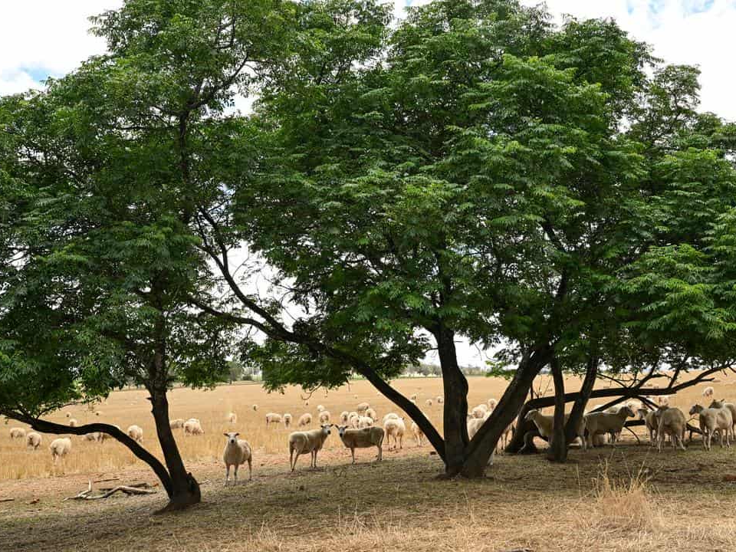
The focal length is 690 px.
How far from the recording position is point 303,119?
1447 centimetres

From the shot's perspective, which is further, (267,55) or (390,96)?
(390,96)

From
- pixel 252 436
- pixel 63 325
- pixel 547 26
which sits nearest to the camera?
pixel 63 325

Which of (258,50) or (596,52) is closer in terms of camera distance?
(258,50)

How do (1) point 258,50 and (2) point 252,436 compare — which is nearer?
(1) point 258,50

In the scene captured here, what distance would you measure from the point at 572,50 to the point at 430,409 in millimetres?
30812

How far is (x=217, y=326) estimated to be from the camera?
15198 mm

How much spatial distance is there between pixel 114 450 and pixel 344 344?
17904mm

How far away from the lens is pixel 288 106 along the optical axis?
48.3 ft

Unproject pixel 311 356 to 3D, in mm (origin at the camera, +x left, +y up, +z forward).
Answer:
(1356, -1962, 16731)

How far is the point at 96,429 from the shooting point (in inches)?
547

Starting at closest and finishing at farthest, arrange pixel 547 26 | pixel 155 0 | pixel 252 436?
pixel 155 0 → pixel 547 26 → pixel 252 436

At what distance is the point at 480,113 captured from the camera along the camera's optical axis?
1389 centimetres

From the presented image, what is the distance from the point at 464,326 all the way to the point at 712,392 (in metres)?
37.9

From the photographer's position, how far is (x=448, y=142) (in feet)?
41.9

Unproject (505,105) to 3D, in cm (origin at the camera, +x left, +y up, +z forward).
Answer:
(-264, 327, 1301)

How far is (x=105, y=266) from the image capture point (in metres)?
11.1

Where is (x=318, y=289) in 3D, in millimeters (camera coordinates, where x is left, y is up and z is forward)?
(1062, -291, 14937)

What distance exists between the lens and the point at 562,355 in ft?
46.8

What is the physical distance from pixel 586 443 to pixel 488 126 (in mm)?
13129

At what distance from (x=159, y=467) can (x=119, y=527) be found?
156cm

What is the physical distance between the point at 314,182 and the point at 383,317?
9.64 ft

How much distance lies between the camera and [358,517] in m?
11.6
